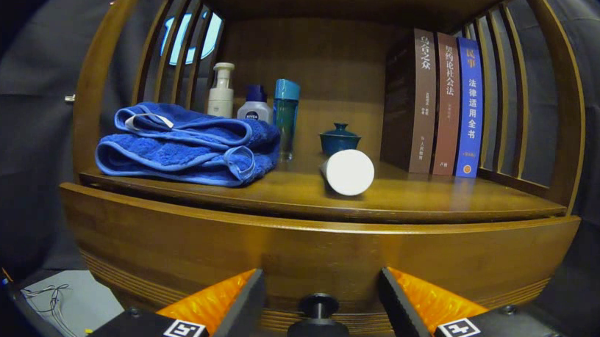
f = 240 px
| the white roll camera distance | 177 mm. |
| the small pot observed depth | 376 mm. |
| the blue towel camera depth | 183 mm. |
